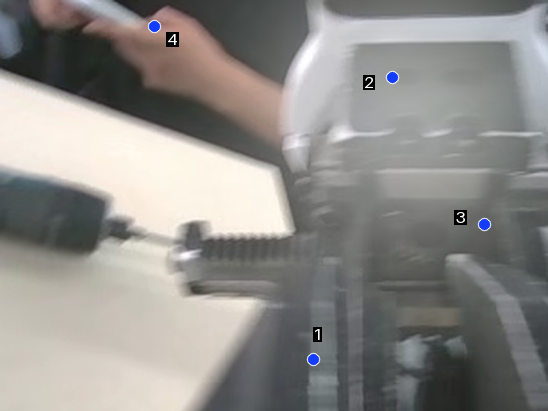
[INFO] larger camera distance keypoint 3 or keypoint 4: Keypoint 4
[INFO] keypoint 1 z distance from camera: 2.9 inches
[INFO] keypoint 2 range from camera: 5.3 inches
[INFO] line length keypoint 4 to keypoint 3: 31.6 inches
